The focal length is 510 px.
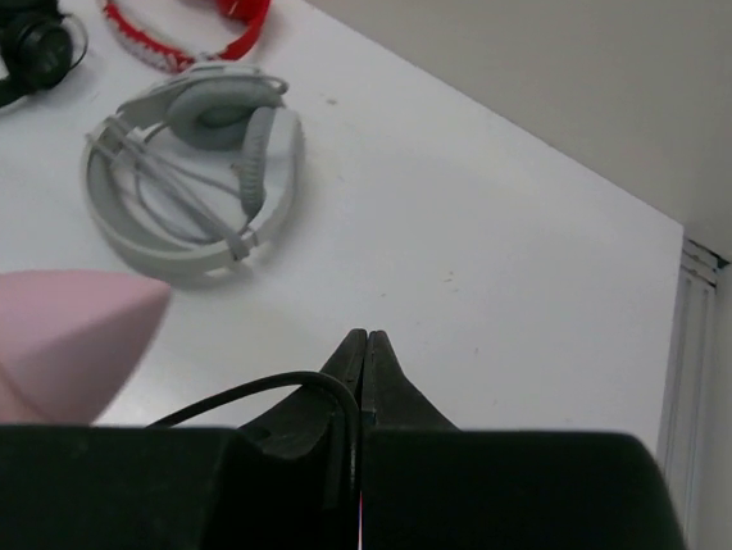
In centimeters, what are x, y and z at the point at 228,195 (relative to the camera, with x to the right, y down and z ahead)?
(-14.5, -8.4, 54.0)

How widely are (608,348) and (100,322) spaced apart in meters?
0.579

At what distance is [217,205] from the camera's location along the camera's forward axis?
0.530 meters

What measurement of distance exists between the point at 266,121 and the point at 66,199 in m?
0.207

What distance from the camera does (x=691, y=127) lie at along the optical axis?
1.973 ft

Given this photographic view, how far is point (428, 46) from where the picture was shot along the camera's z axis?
67.8cm

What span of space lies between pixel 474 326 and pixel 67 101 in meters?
0.496

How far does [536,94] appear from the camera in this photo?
66.2 cm

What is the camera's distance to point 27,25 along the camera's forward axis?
1.603ft

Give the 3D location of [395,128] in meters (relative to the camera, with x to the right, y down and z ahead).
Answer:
(0.038, -0.188, 0.647)

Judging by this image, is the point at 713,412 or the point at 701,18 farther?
the point at 713,412

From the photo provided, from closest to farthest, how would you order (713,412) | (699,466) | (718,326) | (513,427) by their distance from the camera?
1. (513,427)
2. (699,466)
3. (713,412)
4. (718,326)

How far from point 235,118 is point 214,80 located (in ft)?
0.153

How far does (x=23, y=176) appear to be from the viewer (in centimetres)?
49.1

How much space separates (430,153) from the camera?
645 millimetres

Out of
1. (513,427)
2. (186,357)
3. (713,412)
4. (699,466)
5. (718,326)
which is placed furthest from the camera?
(718,326)

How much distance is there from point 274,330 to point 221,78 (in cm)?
24.4

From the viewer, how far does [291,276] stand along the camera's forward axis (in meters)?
0.519

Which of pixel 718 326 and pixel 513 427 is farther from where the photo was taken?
pixel 718 326

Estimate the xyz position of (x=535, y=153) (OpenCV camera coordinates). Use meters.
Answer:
(0.238, -0.171, 0.698)

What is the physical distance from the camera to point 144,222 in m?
0.502

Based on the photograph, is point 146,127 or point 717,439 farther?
point 717,439

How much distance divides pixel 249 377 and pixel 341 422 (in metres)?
0.402
